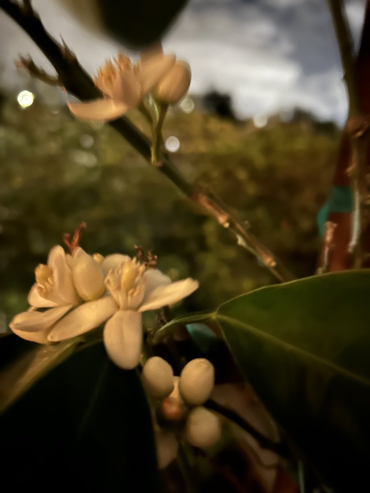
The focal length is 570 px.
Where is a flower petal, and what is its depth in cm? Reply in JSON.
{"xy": [83, 319], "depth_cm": 11.6}
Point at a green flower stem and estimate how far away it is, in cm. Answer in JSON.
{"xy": [158, 134], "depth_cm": 12.2}
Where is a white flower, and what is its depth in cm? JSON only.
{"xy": [123, 307], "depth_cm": 11.9}
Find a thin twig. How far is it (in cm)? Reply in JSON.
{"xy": [248, 429], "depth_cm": 12.5}
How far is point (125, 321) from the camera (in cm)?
11.5
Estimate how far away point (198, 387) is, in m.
0.116
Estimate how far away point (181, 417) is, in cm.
11.8
